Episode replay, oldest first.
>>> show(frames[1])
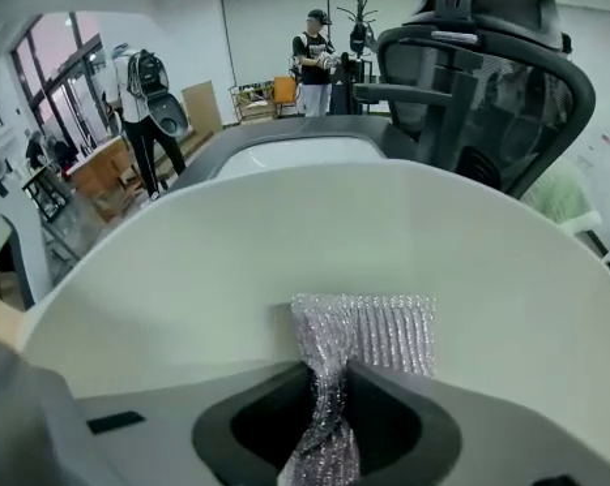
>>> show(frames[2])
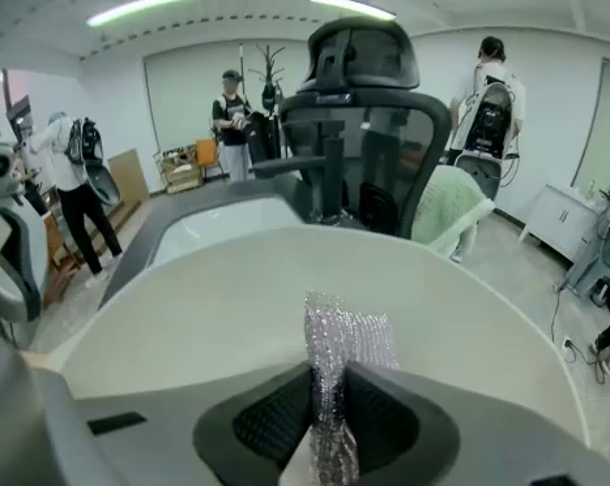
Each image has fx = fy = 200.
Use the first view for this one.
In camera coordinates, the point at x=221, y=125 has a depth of 356.6cm.
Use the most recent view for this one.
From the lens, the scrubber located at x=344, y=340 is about 9.5cm away.
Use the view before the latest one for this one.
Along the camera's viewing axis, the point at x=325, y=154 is 41.8cm out.
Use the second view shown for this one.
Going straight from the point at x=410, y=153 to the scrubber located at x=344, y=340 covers 49.2cm.
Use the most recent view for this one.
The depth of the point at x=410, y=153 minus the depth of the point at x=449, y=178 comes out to -16.1cm.
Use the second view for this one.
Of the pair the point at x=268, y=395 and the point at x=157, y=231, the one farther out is the point at x=157, y=231.
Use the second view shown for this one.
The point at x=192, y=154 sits 326.8cm from the camera.
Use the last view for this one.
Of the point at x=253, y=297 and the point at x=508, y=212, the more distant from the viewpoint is the point at x=508, y=212.
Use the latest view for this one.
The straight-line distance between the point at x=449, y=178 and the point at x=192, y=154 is 393.2cm.
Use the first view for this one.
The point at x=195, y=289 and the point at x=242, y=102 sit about 407.7cm from each other.
